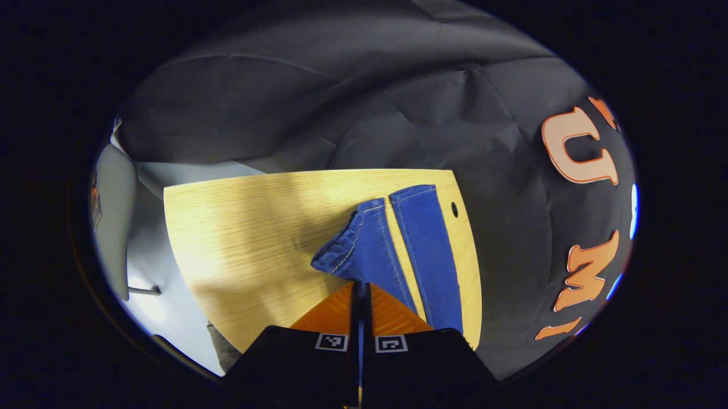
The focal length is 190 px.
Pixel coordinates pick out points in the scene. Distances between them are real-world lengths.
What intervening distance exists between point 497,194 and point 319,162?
828 millimetres

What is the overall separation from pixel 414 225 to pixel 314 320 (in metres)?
0.280

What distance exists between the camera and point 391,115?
0.617 m

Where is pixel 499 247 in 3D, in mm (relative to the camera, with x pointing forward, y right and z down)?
(545, 526, 173)

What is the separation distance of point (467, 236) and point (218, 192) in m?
0.709

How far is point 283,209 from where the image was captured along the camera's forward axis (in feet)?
0.588

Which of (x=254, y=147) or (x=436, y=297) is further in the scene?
(x=254, y=147)

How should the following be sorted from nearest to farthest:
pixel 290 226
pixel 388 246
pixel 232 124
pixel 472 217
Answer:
1. pixel 290 226
2. pixel 388 246
3. pixel 232 124
4. pixel 472 217

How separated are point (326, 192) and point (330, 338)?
0.611 feet

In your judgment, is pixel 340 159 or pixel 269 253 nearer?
pixel 269 253

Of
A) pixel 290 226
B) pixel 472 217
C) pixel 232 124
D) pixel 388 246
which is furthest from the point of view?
pixel 472 217

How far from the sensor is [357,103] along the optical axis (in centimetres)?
56.7

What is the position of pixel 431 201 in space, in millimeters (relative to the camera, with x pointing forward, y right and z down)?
(413, 164, -16)

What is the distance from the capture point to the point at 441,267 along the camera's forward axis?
0.373 metres

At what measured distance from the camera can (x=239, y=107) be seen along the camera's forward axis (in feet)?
1.211

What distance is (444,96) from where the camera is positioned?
0.500m

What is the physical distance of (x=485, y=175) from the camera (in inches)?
22.07

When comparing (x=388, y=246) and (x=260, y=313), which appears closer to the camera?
(x=260, y=313)

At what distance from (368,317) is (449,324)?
0.426 meters

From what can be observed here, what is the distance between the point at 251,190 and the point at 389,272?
0.703 feet

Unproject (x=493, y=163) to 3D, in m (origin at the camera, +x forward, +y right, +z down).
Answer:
(0.520, 0.474, -0.182)

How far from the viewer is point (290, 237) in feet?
0.575

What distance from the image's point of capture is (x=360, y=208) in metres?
0.239
